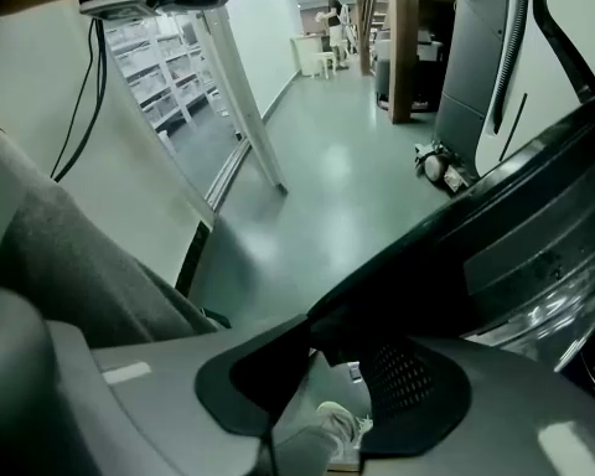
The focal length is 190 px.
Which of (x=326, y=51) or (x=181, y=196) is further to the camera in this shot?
(x=326, y=51)

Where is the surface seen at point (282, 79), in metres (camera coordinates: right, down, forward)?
(-0.298, -2.122, 2.080)

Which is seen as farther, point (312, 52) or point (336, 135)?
point (312, 52)

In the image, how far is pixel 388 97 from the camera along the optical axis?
1.253 meters

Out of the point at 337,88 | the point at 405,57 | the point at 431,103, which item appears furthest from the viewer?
the point at 337,88

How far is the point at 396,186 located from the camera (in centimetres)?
86.6

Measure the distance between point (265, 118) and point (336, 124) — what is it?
75.9 centimetres

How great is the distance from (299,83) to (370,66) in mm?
1176

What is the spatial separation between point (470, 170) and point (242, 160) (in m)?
1.416

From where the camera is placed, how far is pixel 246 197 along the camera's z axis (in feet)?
3.606

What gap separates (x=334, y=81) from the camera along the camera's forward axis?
219.6 centimetres

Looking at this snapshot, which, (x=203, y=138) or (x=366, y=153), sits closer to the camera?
(x=366, y=153)

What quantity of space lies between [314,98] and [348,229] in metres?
1.908

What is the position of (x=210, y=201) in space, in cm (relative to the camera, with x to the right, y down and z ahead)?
(-52.1, -20.8, 108.0)

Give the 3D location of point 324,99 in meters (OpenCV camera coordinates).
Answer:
(0.246, -1.554, 1.780)

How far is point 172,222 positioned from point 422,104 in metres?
2.003

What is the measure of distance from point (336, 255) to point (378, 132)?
1.055 m

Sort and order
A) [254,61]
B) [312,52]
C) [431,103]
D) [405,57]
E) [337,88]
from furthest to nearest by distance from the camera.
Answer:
[312,52] > [337,88] > [254,61] > [431,103] > [405,57]

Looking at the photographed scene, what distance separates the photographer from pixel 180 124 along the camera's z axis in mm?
2722

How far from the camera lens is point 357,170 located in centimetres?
100.1

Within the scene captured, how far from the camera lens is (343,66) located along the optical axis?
2.638 m

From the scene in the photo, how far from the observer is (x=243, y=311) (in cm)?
73.9

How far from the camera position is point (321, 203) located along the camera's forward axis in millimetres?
929
